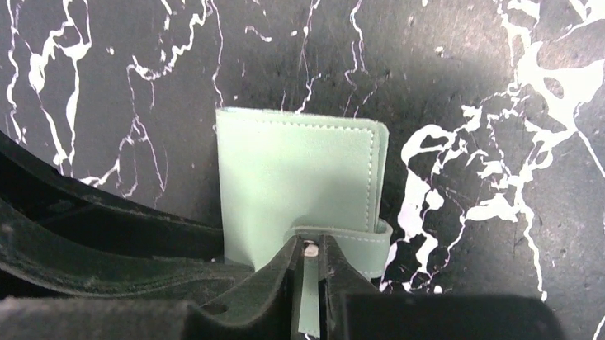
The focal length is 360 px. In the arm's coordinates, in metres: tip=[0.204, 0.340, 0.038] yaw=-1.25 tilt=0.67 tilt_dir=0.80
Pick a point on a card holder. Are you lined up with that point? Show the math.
Card holder: pixel (295, 177)
Going straight down, the gripper lands at: (315, 237)
Offset right in the picture ~ -0.010 m
Offset up in the picture ~ 0.026 m
Picture right, in the arm's axes = (cos(yaw), sin(yaw)) = (cos(-1.25), sin(-1.25)) = (0.315, -0.949)
Picture up, in the arm's axes = (-sin(yaw), cos(yaw)) = (0.949, 0.315)
Move = offset right * picture right + offset up * picture up = -0.010 * (0.315, -0.949) + 0.026 * (0.949, 0.315) = (0.022, 0.018) m
Goal = tip + move = (0.204, 0.340) + (0.022, 0.018) = (0.226, 0.358) m
Distance to move = sqrt(0.022**2 + 0.018**2) = 0.028 m
Lined up (within 0.02 m)? 0.028 >= 0.02, so no
